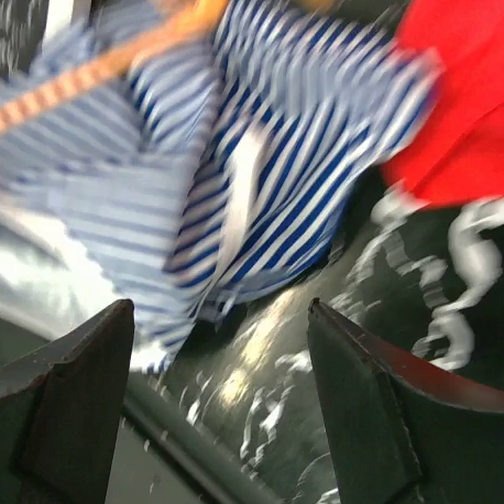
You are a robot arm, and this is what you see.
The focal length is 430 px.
Is the red garment at (495, 137) further left than the gripper is? -> no
Along the gripper's forward direction, how far do the fingertips have left to the red garment at (495, 137) (cm)? Number only. -> 8.8
